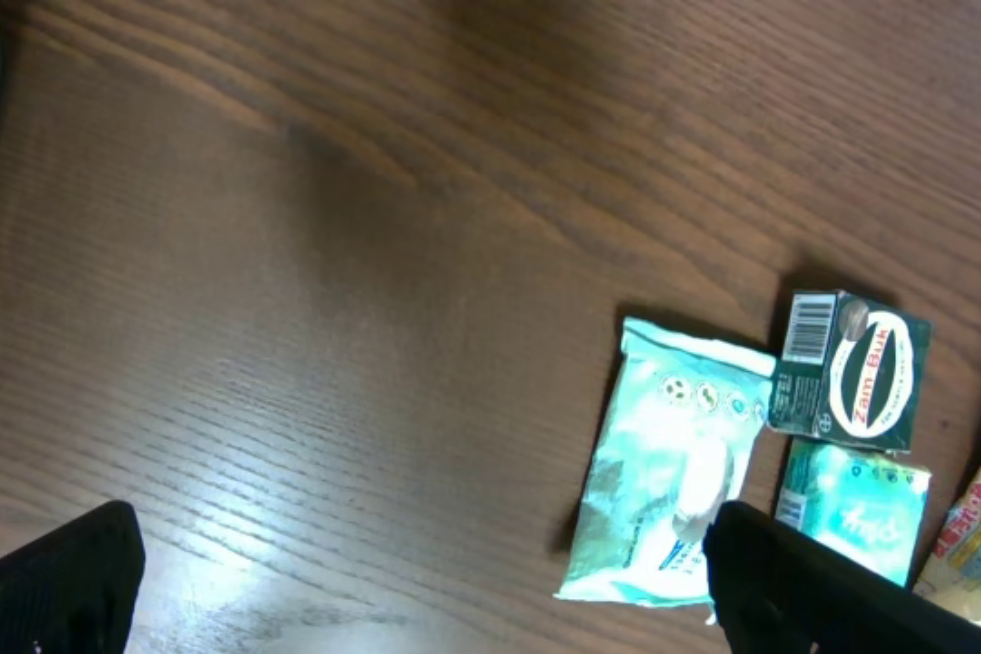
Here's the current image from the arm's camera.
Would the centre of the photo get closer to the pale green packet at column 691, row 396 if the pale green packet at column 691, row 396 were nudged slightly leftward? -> yes
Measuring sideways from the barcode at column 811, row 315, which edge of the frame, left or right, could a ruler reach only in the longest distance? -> left
